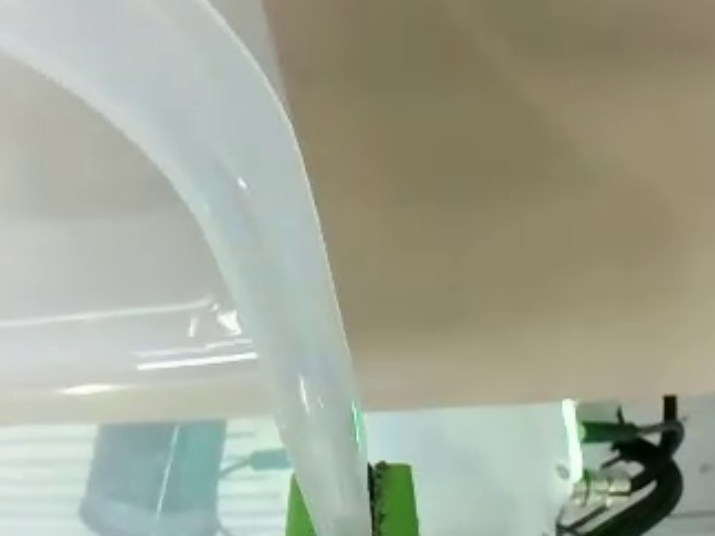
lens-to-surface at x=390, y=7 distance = 167 millimeters
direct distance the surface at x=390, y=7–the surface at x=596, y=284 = 105 millimeters
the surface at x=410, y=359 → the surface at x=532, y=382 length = 43 millimeters
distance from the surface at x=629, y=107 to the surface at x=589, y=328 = 81 millimeters
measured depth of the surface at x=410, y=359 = 250 millimeters
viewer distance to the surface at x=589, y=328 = 241 millimeters
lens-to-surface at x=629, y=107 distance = 184 millimeters
